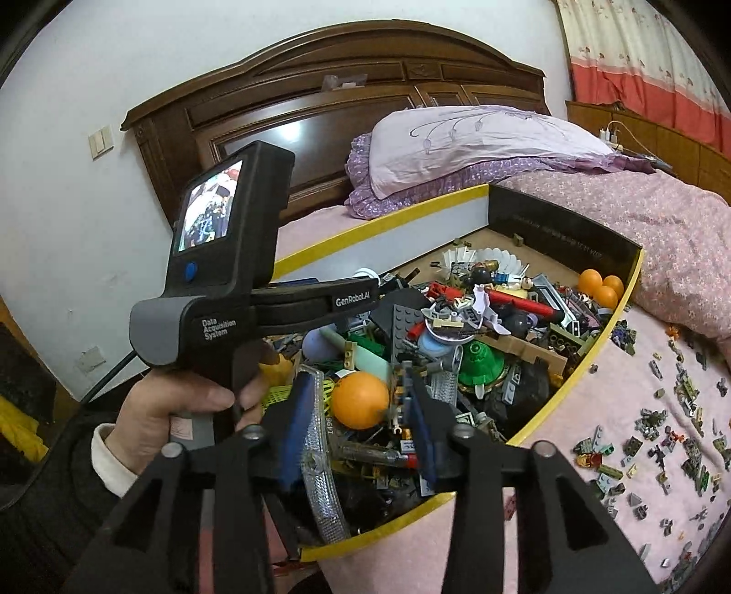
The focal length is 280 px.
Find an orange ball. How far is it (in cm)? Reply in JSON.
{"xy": [360, 400], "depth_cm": 16.7}
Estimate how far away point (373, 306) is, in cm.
17.0
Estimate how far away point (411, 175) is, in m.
0.57
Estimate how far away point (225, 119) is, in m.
0.63
